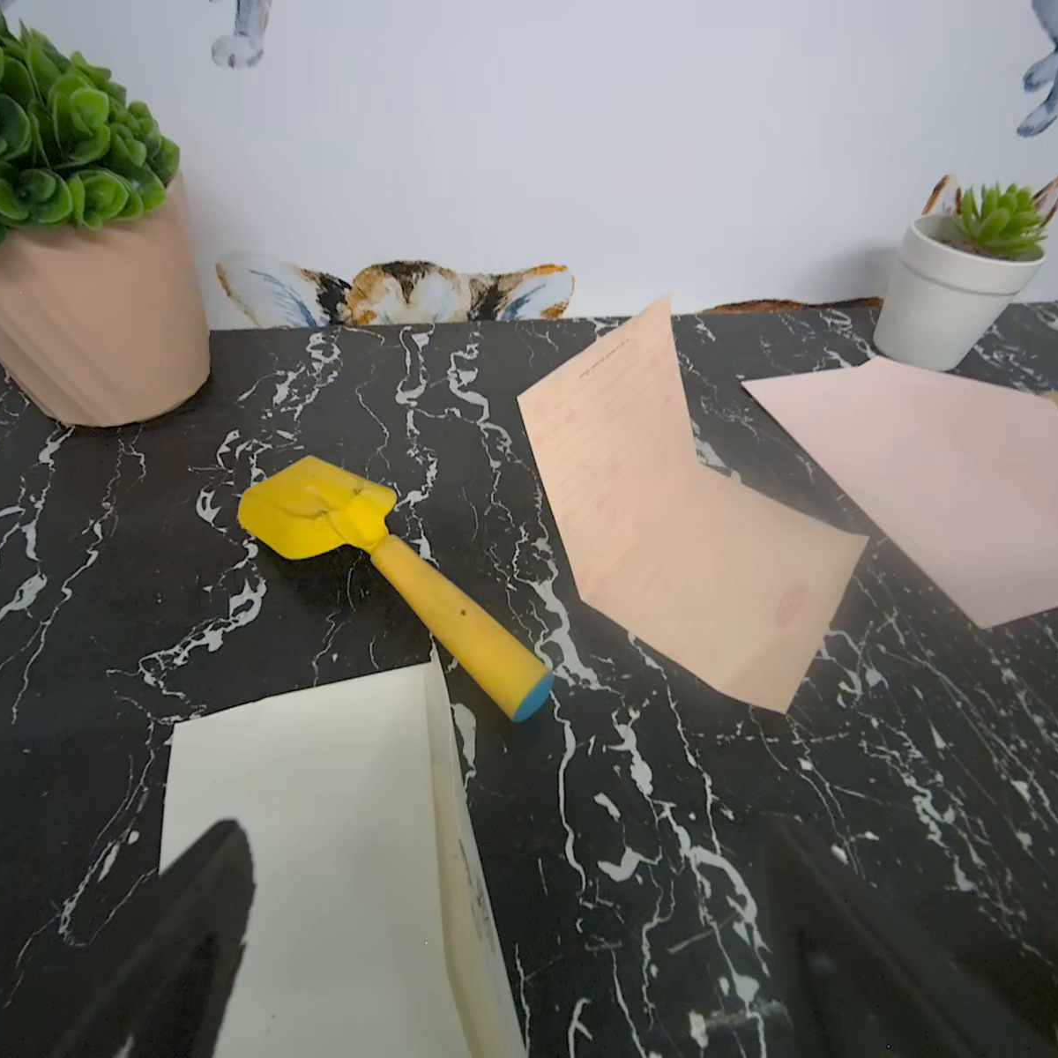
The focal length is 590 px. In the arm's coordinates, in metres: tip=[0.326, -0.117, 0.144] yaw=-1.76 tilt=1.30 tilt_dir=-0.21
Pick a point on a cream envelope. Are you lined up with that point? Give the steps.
Cream envelope: pixel (322, 805)
Going straight down, the gripper lands at: (476, 1023)
Error right in the image ≈ -0.061 m
Error up in the image ≈ 0.062 m
Image right, in the arm's axes = (cos(yaw), sin(yaw)) = (cos(-1.76), sin(-1.76)) = (-0.188, -0.982)
Image up, in the arm's axes = (-sin(yaw), cos(yaw)) = (0.982, -0.188)
Move = error right * image right + error up * image up = -0.061 * (-0.188, -0.982) + 0.062 * (0.982, -0.188) = (0.072, 0.048) m
New position = tip + move = (0.326, -0.117) + (0.072, 0.048) = (0.398, -0.069) m
Length of the move = sqrt(0.072^2 + 0.048^2) = 0.087 m
Lined up (within 0.02 m)? 0.087 >= 0.02, so no
